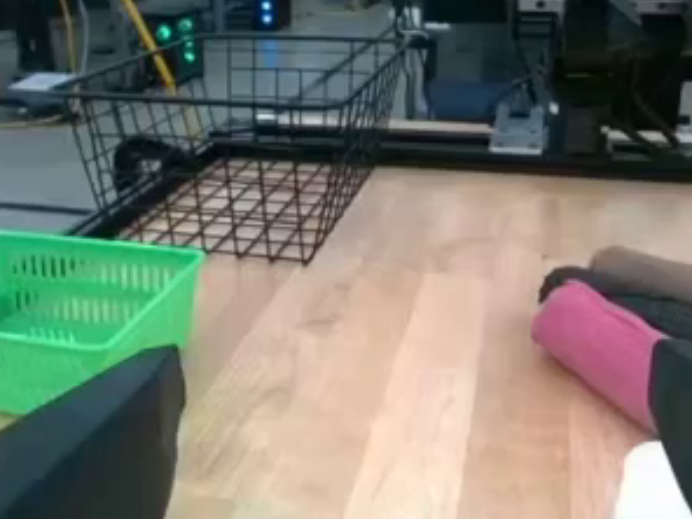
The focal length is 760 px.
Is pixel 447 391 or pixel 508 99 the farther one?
pixel 508 99

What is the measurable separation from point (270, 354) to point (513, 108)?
509 mm

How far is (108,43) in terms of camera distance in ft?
15.923

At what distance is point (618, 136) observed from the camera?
0.750 meters

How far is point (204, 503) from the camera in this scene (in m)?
0.329

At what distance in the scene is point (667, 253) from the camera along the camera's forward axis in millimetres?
551

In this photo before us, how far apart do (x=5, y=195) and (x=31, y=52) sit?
1808 millimetres

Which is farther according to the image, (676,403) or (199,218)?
(199,218)

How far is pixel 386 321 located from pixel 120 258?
16.4cm

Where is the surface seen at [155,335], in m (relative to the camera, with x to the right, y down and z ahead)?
(-0.098, 0.039, 0.389)

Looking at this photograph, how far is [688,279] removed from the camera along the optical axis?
0.446 meters

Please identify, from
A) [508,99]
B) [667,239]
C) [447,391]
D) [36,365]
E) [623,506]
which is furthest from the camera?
[508,99]

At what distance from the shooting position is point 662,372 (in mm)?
105

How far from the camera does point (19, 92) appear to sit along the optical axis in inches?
166.69

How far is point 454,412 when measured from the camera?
38.3cm

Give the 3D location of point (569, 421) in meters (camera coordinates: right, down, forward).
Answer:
(0.110, 0.080, 0.375)

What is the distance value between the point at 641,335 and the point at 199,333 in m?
0.251

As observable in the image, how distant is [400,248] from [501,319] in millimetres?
123

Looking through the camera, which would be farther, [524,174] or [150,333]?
[524,174]

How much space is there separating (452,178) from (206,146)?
0.244m

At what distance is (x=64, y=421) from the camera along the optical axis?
0.080 m

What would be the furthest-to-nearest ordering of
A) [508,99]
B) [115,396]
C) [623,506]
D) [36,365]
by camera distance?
[508,99] > [36,365] > [623,506] > [115,396]

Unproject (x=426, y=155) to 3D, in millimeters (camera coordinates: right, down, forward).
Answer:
(79, -102, 740)
